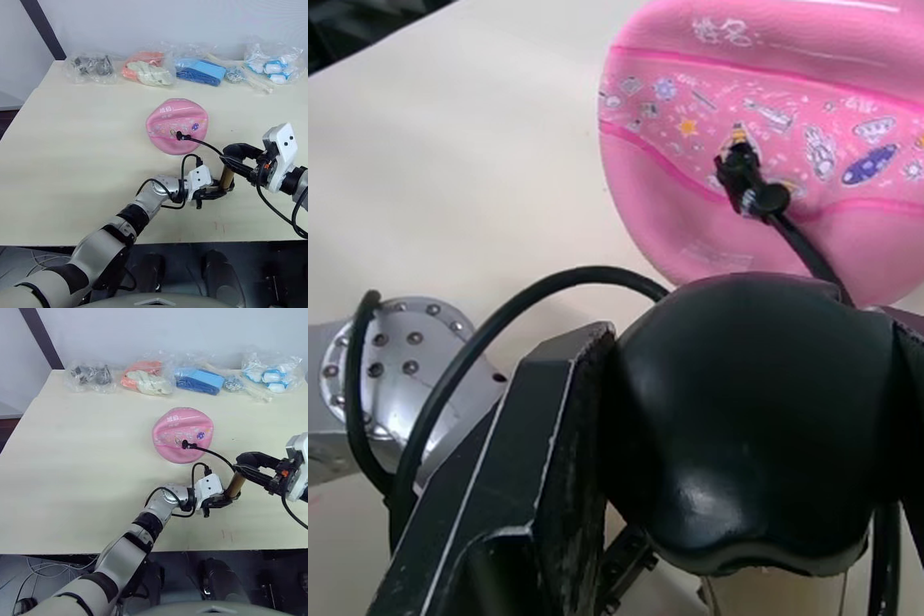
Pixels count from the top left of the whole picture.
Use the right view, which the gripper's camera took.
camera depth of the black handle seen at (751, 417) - 2.9 in
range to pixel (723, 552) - 2.7 in
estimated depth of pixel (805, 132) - 10.4 in
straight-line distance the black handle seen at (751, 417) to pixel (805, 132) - 8.7 in
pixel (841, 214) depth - 9.3 in
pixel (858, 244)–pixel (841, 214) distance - 0.6 in
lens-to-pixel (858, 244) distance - 9.1 in
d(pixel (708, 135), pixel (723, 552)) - 9.3 in
